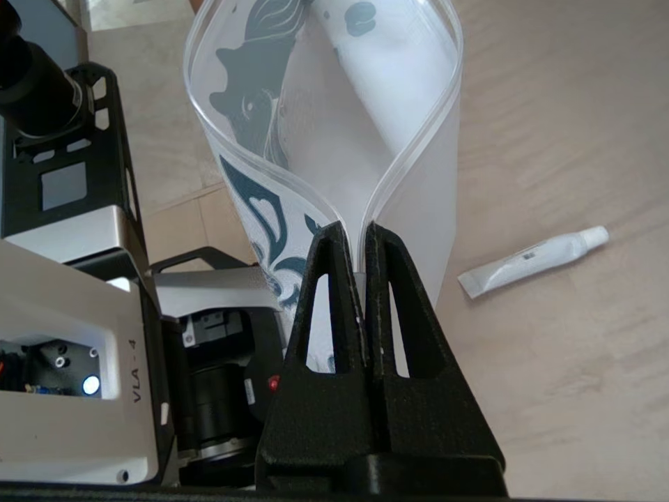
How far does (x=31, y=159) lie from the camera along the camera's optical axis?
0.536m

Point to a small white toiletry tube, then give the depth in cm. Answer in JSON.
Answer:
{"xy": [531, 262], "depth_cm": 22.5}

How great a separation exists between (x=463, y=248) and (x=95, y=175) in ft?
1.493

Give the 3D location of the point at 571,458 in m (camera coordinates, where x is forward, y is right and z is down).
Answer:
(0.193, 0.101, 0.089)

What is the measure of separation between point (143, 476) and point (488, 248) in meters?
0.359

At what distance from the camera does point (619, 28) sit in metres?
0.277

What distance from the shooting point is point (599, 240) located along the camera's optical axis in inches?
8.88

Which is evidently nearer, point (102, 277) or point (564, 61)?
point (564, 61)

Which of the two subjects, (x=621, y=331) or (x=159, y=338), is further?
(x=159, y=338)

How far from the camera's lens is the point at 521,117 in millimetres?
265

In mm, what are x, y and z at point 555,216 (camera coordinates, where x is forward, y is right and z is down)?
(238, 116, -18)

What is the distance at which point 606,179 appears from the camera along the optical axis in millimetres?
241

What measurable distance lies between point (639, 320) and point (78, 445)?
0.362 m

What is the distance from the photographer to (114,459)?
0.358m

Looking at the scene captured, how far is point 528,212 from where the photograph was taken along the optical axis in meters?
0.242

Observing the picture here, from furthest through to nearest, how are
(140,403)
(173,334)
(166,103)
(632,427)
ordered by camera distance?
(166,103), (173,334), (140,403), (632,427)

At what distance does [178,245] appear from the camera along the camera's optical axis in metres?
1.214

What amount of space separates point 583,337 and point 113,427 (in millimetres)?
354
